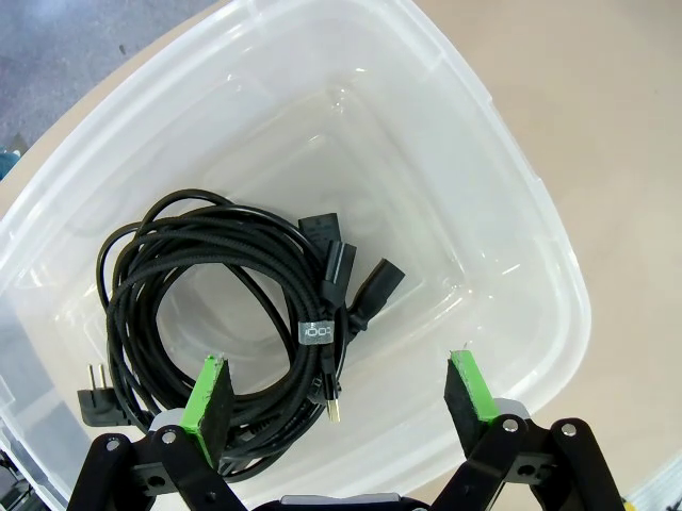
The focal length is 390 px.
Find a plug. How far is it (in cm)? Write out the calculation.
Position in the image: (373, 295)
Endpoints: (350, 325), (395, 265)
Size in pixels = √((395 − 350)² + (325 − 265)²) = 75 px
Actual size ≈ 4.3 cm
Depth = focal length × actual size ÷ size in pixels = 390 × 4.3 ÷ 75 = 22.4 cm
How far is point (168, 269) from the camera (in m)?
0.21
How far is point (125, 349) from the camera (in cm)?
19.8
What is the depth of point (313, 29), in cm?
14.9
